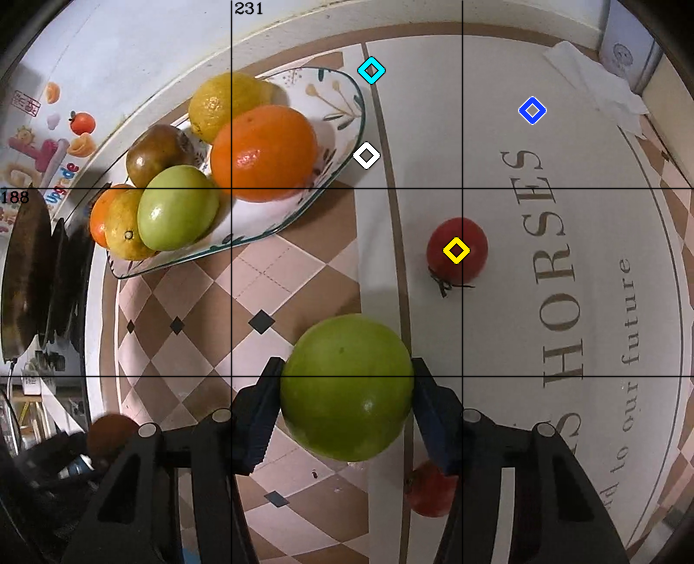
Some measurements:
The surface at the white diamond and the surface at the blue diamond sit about 13.6 cm from each other.
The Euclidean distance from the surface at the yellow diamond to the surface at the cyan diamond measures 18.2 cm.
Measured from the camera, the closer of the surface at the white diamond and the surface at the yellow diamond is the surface at the yellow diamond.
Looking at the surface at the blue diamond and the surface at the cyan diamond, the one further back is the surface at the cyan diamond.
